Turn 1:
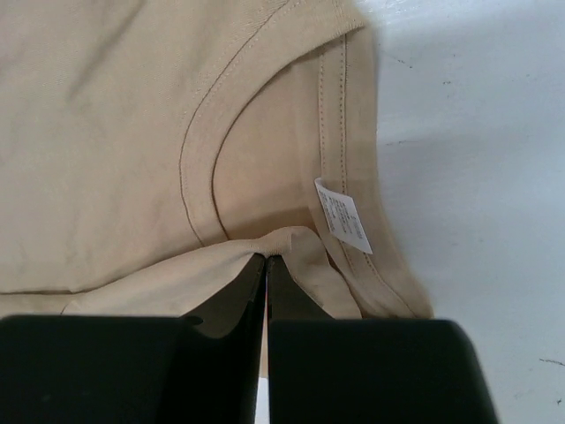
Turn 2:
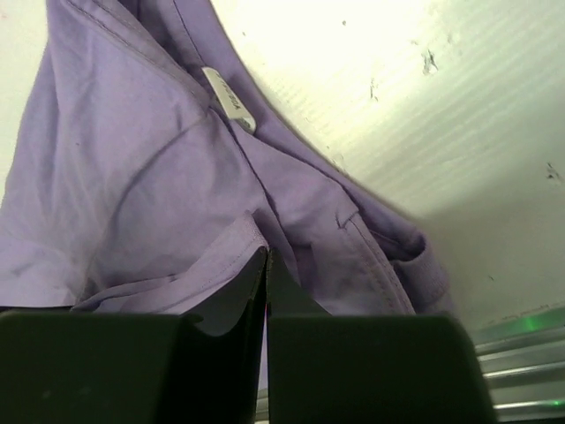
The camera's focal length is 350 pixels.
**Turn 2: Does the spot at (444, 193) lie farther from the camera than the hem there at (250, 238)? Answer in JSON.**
{"result": false}

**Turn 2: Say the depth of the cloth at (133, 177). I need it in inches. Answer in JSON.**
{"result_in": 7.3}

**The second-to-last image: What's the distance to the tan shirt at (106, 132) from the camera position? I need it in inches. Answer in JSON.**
{"result_in": 7.1}

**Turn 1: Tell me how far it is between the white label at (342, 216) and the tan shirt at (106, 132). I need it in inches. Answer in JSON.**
{"result_in": 5.1}

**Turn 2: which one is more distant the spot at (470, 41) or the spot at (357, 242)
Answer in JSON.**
{"result": "spot at (357, 242)"}

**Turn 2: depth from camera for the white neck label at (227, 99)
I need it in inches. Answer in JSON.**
{"result_in": 5.6}

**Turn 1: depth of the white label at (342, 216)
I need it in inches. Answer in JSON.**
{"result_in": 6.5}

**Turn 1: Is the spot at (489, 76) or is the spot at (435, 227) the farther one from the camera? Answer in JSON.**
{"result": "spot at (435, 227)"}

